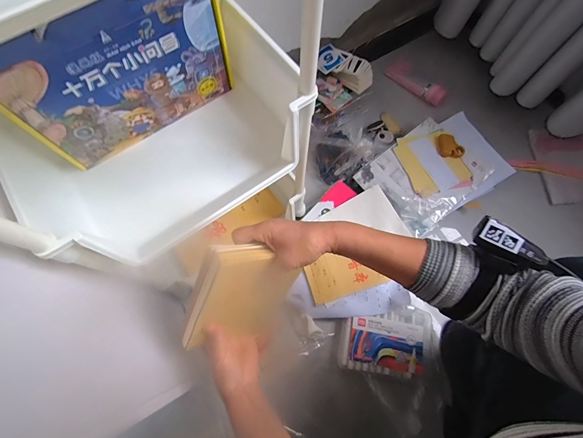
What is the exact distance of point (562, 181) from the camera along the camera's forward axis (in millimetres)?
781

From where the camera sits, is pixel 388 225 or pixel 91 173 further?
pixel 388 225

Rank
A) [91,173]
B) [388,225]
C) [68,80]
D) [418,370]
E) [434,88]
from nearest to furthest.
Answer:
1. [68,80]
2. [91,173]
3. [418,370]
4. [388,225]
5. [434,88]

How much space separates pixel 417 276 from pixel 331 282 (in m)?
0.329

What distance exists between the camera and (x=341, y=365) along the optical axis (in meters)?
0.644

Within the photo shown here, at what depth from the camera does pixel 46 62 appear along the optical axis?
308 mm

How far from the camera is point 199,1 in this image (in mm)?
350

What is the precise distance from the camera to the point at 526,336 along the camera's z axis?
0.986 ft

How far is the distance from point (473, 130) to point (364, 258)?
0.605 meters

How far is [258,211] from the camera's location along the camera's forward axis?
2.370ft

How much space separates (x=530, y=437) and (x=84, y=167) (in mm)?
587

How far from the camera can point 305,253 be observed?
37.0 cm

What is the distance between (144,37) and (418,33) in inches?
34.38

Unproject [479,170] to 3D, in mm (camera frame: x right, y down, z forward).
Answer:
(459, -118, 752)

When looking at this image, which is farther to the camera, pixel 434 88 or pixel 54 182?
pixel 434 88

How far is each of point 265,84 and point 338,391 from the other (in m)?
0.610

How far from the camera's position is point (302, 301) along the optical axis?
2.186ft

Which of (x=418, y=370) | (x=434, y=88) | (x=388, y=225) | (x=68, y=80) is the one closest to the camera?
(x=68, y=80)

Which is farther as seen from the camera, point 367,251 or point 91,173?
point 91,173

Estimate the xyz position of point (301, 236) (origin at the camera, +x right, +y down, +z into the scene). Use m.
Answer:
(0.012, 0.022, 0.373)

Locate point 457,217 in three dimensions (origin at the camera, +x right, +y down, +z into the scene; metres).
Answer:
(0.417, -0.005, 0.774)

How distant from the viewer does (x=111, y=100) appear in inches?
14.99

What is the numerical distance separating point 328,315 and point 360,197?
0.280 metres
